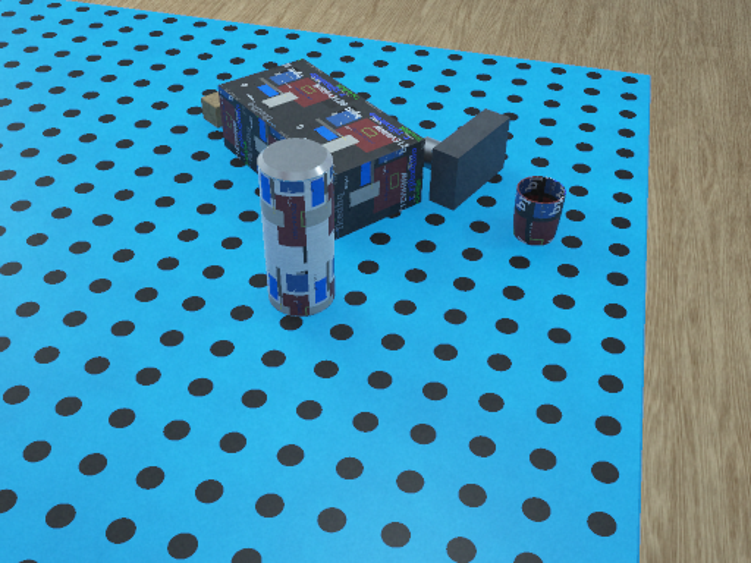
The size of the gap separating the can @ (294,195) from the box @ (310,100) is 5.2 cm.
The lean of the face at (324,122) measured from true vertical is 90 deg.
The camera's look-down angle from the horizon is 40 deg.
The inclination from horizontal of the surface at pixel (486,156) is 90 deg.
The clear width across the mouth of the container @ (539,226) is 3.9 cm.
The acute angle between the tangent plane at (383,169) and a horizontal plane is 90 deg.
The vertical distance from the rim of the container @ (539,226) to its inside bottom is 4.1 cm.
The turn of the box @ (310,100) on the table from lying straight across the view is 53 deg.
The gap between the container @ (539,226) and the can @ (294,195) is 17.1 cm.
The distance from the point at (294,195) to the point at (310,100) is 23.0 cm.
